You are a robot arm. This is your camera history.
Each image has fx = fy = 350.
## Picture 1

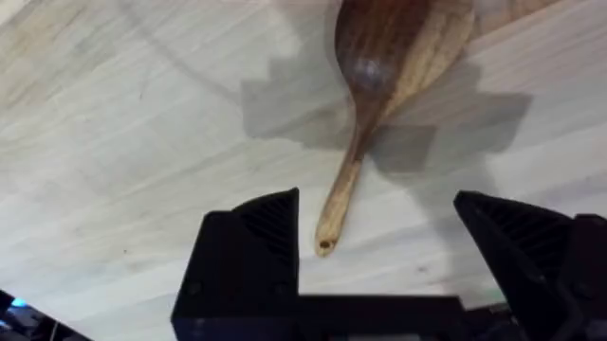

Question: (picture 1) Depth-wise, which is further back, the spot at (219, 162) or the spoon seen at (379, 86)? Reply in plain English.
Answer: The spot at (219, 162), I'd say.

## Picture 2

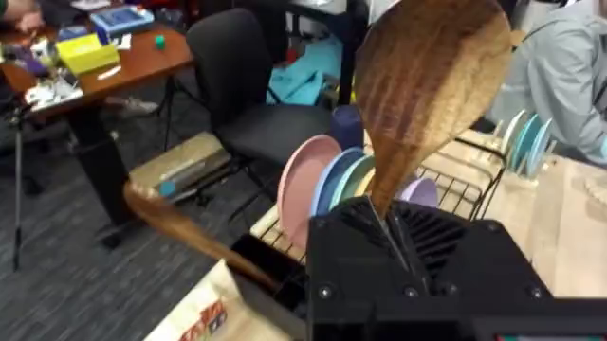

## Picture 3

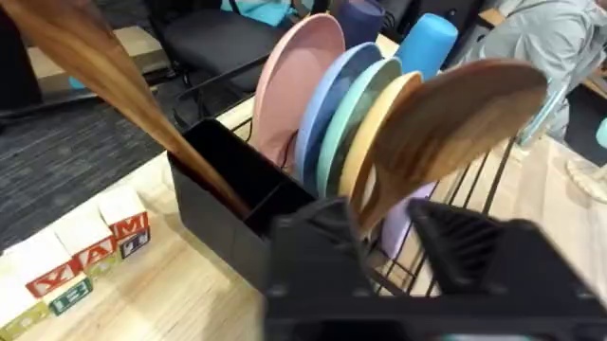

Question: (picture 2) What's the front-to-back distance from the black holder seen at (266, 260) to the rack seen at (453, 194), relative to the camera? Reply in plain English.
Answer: By about 0.216 meters.

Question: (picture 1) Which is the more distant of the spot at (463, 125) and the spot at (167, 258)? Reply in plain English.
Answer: Probably the spot at (167, 258).

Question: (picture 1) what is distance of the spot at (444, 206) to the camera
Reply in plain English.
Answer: 0.281 meters from the camera.

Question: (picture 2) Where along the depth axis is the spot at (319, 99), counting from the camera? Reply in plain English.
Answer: Close to 2.026 meters.

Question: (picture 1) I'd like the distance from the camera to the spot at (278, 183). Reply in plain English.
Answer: About 0.280 meters.

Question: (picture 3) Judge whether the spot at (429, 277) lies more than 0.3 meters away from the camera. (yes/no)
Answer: yes

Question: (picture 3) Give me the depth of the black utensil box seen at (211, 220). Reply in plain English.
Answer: Close to 0.260 meters.

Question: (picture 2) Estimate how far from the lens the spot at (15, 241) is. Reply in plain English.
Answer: 1.587 meters from the camera.

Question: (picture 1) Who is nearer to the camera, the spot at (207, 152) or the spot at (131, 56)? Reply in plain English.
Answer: It looks like the spot at (131, 56) is nearer.

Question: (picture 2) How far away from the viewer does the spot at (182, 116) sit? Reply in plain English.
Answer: Around 2.560 meters.

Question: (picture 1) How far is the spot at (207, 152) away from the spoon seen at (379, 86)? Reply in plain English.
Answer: Just about 0.138 meters.

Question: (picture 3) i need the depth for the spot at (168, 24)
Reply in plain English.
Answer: Roughly 1.276 meters from the viewpoint.

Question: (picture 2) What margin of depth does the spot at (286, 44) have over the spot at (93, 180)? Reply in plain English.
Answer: By about 1.415 meters.

